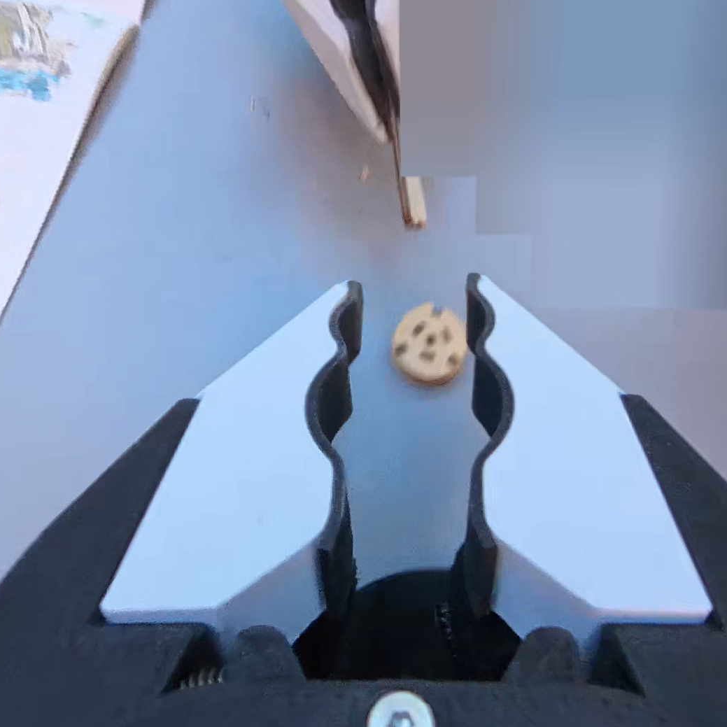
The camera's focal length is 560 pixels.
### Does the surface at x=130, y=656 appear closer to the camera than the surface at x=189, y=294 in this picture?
yes

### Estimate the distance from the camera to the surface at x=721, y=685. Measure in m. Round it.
roughly 0.06 meters

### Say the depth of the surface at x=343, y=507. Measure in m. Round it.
roughly 0.08 meters

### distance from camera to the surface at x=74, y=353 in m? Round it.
roughly 0.19 meters

